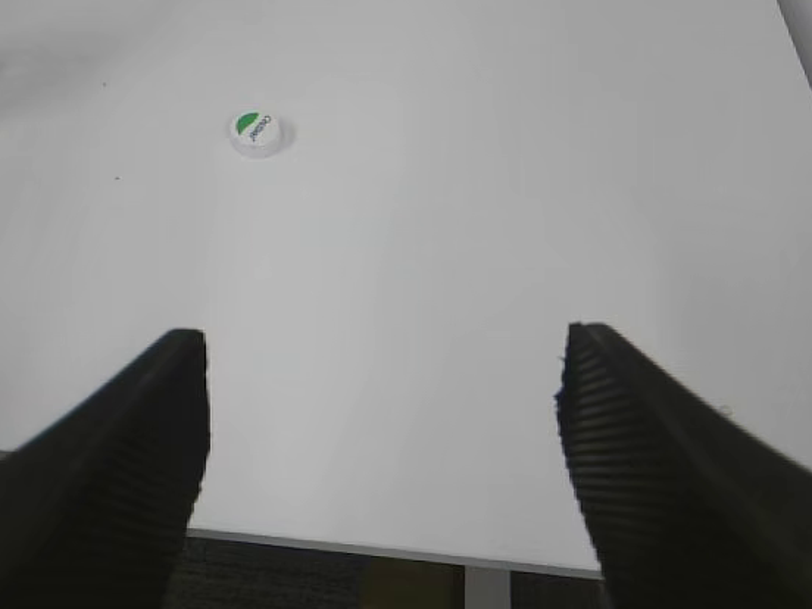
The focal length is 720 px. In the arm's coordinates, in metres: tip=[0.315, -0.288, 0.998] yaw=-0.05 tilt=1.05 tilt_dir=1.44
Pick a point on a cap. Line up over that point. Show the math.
Cap: pixel (258, 131)
Going straight down, the gripper lands at: (308, 605)
Gap right in the image ≈ -0.044 m
Gap up in the image ≈ 0.263 m
Image right, in the arm's axes = (cos(yaw), sin(yaw)) = (cos(-0.05), sin(-0.05)) = (0.999, -0.050)
Image up, in the arm's axes = (-sin(yaw), cos(yaw)) = (0.050, 0.999)
Move = gap right · image right + gap up · image up = -0.044 · (0.999, -0.050) + 0.263 · (0.050, 0.999) = (-0.031, 0.265) m
Target = tip + move = (0.315, -0.288) + (-0.031, 0.265) = (0.284, -0.023) m
Distance to move = √((-0.031)² + 0.265²) = 0.267 m
Lined up to begin with (within 0.02 m)? 0.267 ≥ 0.02, so no
